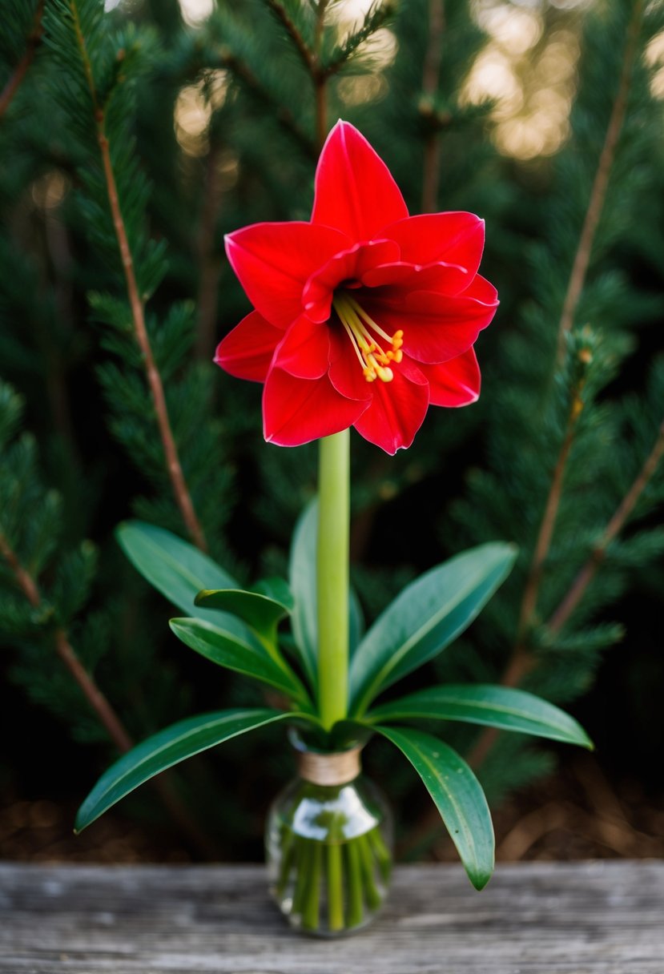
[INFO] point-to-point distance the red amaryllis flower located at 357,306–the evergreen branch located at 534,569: 11.3 inches.
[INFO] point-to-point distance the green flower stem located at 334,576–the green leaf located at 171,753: 5.4 inches.
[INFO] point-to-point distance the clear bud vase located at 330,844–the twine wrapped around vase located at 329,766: 1.9 inches.
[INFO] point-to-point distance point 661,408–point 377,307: 11.4 inches.
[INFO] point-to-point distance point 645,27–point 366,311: 13.2 inches.
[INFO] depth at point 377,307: 24.3 inches.
